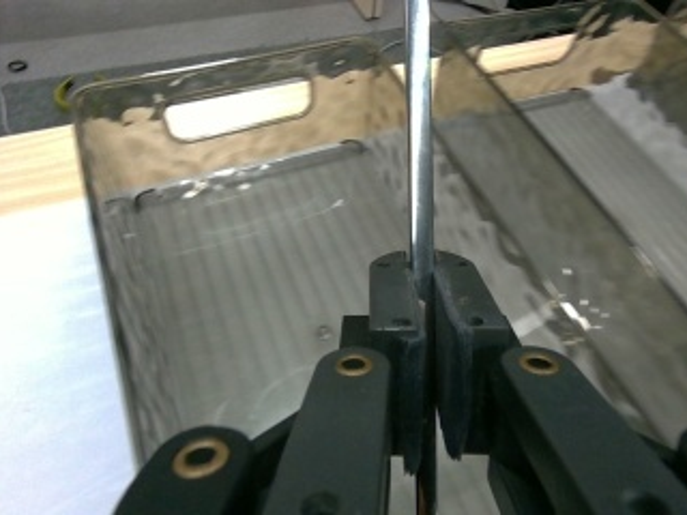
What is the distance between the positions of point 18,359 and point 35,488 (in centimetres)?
6.1

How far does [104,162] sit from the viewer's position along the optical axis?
244mm

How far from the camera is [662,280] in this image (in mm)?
176

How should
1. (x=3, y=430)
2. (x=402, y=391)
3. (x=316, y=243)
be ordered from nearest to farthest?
(x=402, y=391) < (x=3, y=430) < (x=316, y=243)

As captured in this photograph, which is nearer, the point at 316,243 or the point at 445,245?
the point at 445,245

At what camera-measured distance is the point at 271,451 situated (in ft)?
0.215

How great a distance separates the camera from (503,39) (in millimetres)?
306

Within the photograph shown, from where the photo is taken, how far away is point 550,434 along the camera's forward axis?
0.055 metres

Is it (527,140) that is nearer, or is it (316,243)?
(527,140)

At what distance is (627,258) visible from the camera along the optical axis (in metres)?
0.188

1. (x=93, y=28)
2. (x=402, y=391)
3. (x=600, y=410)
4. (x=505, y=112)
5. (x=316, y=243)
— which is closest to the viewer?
(x=600, y=410)

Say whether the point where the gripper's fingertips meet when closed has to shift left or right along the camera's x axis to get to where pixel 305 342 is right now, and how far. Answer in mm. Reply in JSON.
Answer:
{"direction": "left", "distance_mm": 37}

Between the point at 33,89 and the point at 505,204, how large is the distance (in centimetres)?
170.4

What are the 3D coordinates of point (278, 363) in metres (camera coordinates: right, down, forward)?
(-0.032, 0.052, 0.231)

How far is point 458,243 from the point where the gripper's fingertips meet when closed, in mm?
124

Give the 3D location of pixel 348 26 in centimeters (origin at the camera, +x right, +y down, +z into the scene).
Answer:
(2.3, -88.1, 177.6)

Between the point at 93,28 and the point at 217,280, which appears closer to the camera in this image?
the point at 217,280

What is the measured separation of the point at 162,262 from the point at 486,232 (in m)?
0.172

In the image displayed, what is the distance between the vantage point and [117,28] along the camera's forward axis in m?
1.702

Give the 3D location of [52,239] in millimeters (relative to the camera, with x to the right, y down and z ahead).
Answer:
(-159, -10, 267)

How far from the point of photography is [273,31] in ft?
5.688

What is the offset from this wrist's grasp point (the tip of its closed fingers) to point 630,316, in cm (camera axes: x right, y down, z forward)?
(10.8, 1.9, 8.3)

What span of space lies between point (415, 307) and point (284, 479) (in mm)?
42

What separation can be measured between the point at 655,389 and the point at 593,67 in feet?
0.867

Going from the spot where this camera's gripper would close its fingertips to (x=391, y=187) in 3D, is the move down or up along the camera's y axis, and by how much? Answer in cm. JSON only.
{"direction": "up", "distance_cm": 5.1}

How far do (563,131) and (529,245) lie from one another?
0.138m

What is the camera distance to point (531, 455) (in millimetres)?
59
